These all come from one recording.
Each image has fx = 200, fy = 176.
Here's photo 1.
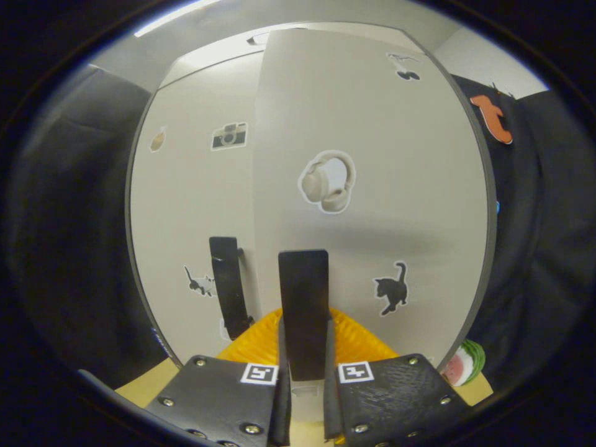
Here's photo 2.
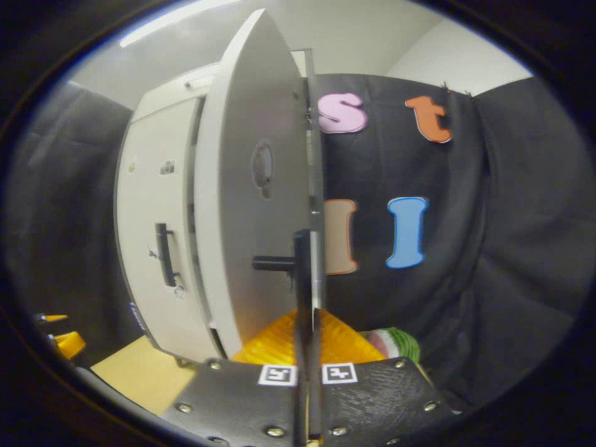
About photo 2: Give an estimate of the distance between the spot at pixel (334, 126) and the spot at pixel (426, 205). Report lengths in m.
0.477
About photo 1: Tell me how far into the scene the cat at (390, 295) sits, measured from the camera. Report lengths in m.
0.179
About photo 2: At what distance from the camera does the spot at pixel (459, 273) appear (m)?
0.606
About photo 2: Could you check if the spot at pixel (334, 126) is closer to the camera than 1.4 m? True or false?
True
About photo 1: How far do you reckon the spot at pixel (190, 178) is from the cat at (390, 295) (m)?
0.278
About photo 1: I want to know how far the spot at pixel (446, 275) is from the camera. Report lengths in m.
0.166
